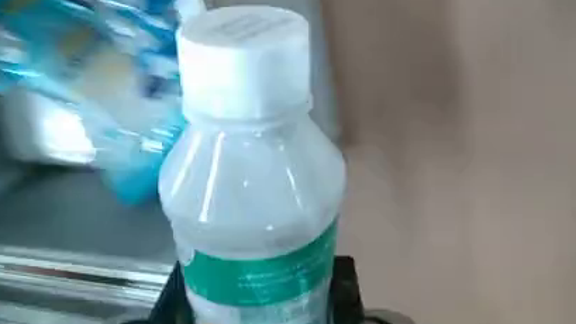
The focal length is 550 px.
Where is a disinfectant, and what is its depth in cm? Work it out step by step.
Position in the image: (249, 204)
Edge pixels: (161, 203), (338, 214)
Apparent span = sqrt((338 - 161)**2 + (214 - 203)**2) = 177 px
Physical span ~ 4.0 cm
Depth = focal length * physical span / apparent span = 550 * 4.0 / 177 = 12.4 cm
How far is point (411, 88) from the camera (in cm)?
30.6
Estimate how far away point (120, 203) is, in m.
0.339
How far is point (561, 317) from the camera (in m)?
0.333
